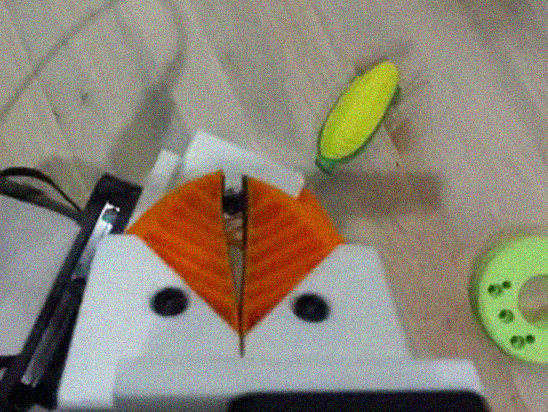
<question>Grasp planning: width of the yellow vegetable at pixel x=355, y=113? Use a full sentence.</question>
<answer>The yellow vegetable at pixel x=355, y=113 has a width of 37 millimetres.</answer>
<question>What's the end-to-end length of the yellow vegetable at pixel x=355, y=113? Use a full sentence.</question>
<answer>The actual length of the yellow vegetable at pixel x=355, y=113 is close to 95 millimetres.</answer>
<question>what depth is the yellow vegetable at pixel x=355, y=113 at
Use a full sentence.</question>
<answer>The distance between the camera and the yellow vegetable at pixel x=355, y=113 comes out to 367 millimetres.</answer>
